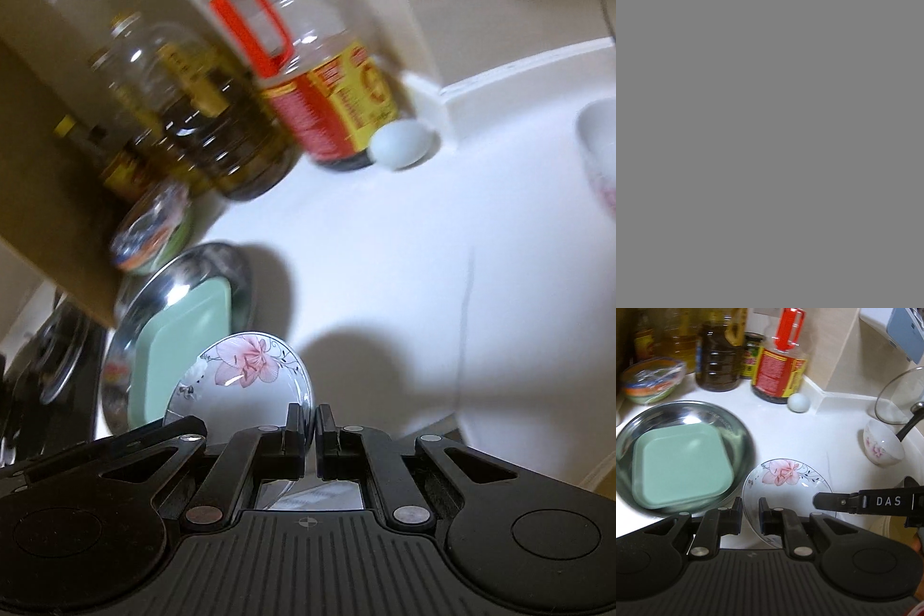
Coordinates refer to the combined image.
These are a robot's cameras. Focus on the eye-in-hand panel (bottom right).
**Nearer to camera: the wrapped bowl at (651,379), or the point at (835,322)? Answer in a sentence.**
Between the wrapped bowl at (651,379) and the point at (835,322), the lens is nearest to the wrapped bowl at (651,379).

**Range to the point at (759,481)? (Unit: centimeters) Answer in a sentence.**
Along the camera's viewing axis, the point at (759,481) is 18.1 centimeters out.

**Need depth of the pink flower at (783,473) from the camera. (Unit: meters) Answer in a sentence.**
From the viewpoint of this photo, the pink flower at (783,473) is 0.194 meters away.

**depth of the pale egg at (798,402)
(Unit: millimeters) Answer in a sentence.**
Looking through the camera, the pale egg at (798,402) is about 373 millimeters away.

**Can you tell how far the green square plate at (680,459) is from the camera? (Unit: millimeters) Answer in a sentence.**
The green square plate at (680,459) lies at roughly 238 millimeters from the camera.

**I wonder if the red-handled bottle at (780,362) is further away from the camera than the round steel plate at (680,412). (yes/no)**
Yes

